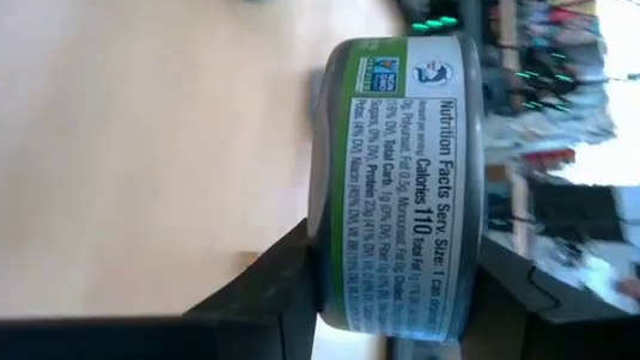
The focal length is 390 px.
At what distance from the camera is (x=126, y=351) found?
36 millimetres

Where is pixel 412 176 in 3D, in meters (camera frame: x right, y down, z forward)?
(0.020, -0.001, 0.082)

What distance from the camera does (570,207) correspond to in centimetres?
307.7

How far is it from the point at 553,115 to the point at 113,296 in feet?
13.691

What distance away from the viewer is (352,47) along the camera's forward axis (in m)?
0.097

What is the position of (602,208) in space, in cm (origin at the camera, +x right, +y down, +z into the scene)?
(227.5, 23.1, 304.6)

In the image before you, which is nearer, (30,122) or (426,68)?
(426,68)

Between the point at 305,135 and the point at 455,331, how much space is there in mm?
298

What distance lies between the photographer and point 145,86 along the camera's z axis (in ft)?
0.750

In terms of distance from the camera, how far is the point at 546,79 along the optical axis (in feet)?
11.270

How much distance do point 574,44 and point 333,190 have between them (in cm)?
419.0

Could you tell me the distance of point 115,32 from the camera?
215mm

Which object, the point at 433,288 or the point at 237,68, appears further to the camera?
the point at 237,68

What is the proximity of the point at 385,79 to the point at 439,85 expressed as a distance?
0.012 metres

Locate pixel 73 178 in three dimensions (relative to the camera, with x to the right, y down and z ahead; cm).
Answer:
(-12.0, -0.1, 19.2)

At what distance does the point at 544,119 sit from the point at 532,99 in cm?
25.9

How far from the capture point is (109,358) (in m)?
0.037

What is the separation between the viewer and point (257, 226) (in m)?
0.307

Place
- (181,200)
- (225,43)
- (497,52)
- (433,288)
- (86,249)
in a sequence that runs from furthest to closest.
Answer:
(497,52), (225,43), (181,200), (86,249), (433,288)

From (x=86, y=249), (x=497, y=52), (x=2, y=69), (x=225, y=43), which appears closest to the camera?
(x=2, y=69)

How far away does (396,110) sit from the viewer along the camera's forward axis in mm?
85

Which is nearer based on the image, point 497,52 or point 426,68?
point 426,68
